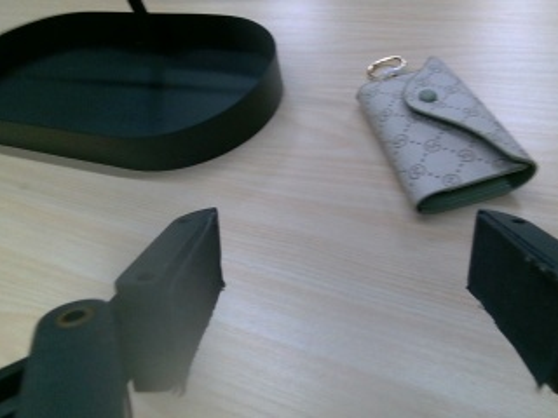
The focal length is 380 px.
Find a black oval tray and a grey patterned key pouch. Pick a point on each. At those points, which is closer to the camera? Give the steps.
Black oval tray: pixel (204, 138), depth ≈ 23.6 cm
Grey patterned key pouch: pixel (440, 134), depth ≈ 20.7 cm
Comparison: 20.7 < 23.6
Closer: grey patterned key pouch
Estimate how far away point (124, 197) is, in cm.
23.7
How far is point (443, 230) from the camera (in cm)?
19.4
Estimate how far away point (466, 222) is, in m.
0.196
